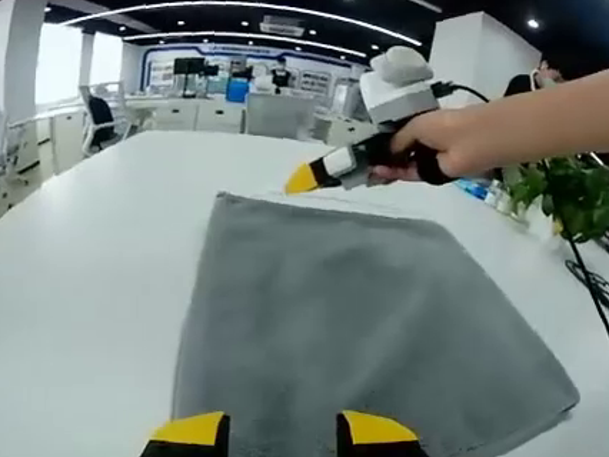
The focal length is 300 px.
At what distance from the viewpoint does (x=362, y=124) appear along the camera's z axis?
2.78 m

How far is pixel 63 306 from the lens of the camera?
0.19 meters

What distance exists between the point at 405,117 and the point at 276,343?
0.22 metres

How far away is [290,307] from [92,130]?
2256 mm

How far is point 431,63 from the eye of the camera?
345.5 centimetres

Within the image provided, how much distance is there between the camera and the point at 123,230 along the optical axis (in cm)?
31.1

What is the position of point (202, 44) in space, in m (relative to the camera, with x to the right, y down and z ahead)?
(-2.142, -4.132, 5.496)

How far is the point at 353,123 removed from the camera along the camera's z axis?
2.71m

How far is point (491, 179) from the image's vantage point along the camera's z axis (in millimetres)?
863

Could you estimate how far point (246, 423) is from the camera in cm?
14.1

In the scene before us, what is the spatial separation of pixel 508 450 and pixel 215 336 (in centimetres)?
23.3

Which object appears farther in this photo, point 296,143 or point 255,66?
point 255,66

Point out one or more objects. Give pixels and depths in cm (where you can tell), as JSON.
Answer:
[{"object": "potted plant", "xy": [578, 194]}, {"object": "grey towel", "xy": [349, 309], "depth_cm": 25.1}, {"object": "white table", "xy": [62, 287], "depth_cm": 20.5}]

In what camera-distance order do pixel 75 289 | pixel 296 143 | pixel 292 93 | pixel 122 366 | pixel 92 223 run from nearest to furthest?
pixel 122 366
pixel 75 289
pixel 92 223
pixel 296 143
pixel 292 93

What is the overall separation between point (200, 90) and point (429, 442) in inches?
244.54

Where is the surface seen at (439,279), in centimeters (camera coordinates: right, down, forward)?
(16.0, 5.5, 33.0)

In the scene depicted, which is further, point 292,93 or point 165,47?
point 165,47

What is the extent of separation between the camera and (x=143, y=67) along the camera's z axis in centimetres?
551.1
